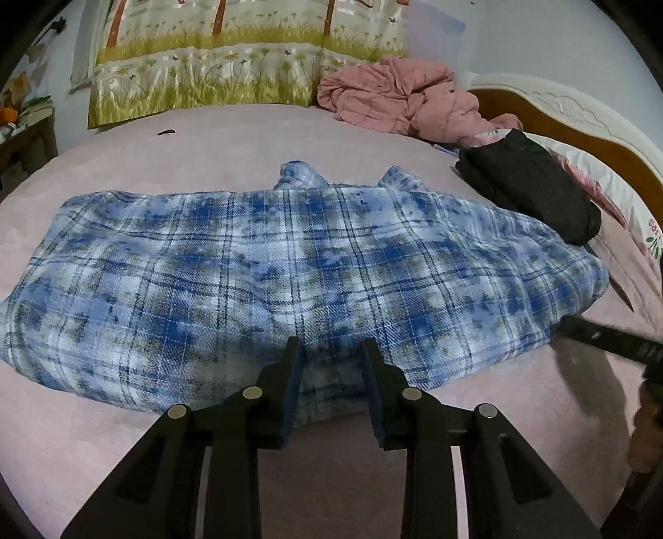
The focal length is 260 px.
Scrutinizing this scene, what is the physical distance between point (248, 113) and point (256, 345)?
2.972 ft

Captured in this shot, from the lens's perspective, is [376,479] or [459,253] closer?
[376,479]

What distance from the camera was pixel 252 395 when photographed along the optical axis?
0.245ft

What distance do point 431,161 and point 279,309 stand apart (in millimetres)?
611

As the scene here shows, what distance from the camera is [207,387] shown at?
99 millimetres

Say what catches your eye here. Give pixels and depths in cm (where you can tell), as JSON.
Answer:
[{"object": "meadow-print curtain", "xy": [232, 62]}, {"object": "pillow", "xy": [609, 186]}, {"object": "pink bed sheet", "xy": [206, 140], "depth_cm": 44.5}]

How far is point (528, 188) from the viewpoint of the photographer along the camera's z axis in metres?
0.351

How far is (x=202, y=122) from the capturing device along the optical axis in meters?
0.593

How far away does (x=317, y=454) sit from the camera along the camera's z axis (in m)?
0.098

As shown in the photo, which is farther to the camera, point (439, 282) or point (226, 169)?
point (226, 169)

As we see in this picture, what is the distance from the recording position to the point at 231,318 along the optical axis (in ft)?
0.403

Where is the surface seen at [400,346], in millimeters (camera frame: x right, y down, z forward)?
(38, 37, 132)

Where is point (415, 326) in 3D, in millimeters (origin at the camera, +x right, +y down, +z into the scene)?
(49, 27, 140)

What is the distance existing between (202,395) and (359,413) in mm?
78

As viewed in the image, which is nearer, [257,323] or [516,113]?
[257,323]

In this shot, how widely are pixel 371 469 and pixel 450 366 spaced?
0.075m

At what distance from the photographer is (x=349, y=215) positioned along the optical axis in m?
0.198

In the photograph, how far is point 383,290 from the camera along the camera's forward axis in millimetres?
153
